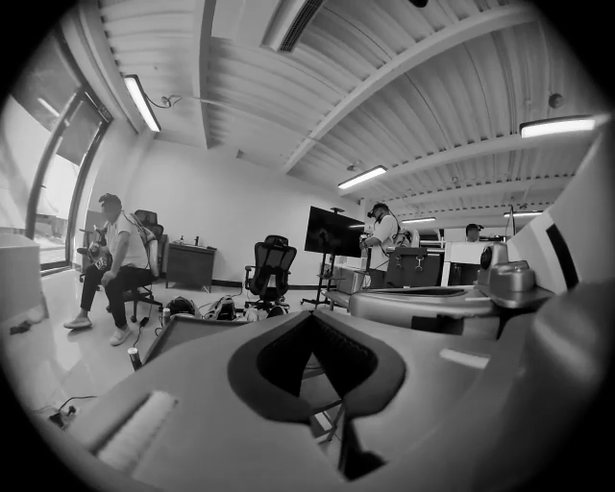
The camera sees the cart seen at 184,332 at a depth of 0.34m.
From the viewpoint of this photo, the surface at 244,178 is 2.81m away.
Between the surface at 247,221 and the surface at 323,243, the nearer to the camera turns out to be the surface at 323,243.
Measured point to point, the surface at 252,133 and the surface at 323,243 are 2.38m apart.
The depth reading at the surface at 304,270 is 3.45m.
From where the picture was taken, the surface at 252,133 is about 2.17m away.
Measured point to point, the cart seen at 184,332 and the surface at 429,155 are 3.48m apart.
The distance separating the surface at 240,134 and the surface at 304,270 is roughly 3.20m.
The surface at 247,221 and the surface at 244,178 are 0.95m apart.
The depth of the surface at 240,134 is 2.19m.
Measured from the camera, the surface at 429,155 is 1.87m away.
